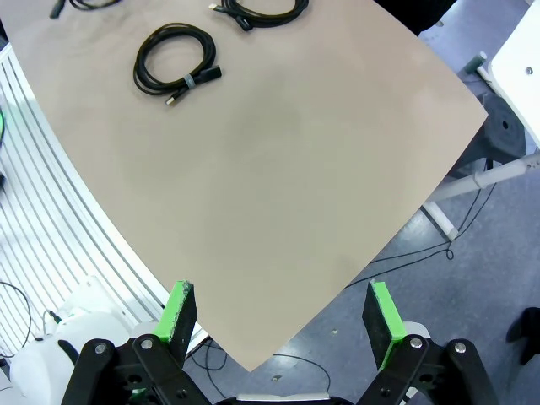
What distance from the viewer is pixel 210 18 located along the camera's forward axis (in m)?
0.450

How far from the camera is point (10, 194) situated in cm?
54.8

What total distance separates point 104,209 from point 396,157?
1.457 ft

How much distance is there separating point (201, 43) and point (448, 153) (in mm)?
439

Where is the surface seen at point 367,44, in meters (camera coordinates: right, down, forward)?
(0.165, -0.279, 0.451)

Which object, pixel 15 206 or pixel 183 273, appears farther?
pixel 15 206

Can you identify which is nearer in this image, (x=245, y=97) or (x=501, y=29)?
(x=245, y=97)

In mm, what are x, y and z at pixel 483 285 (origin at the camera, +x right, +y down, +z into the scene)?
(1116, 409, 1293)

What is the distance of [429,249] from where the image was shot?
51.62 inches

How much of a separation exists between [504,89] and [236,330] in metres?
0.679

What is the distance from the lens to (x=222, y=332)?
391mm

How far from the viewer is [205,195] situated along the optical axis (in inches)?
16.24

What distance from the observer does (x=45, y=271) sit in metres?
0.530

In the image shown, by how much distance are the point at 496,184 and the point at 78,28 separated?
1888mm

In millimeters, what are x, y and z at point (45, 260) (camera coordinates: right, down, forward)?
(-495, 115, 533)

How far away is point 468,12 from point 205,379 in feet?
9.126

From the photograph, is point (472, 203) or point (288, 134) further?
point (472, 203)

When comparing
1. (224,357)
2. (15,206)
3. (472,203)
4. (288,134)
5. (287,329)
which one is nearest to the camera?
(287,329)

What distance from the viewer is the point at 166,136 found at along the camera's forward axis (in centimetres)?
42.1

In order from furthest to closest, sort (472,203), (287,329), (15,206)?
(472,203) → (15,206) → (287,329)

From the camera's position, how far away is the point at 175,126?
42.3cm

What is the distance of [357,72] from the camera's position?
443 millimetres

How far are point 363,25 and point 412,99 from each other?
161mm
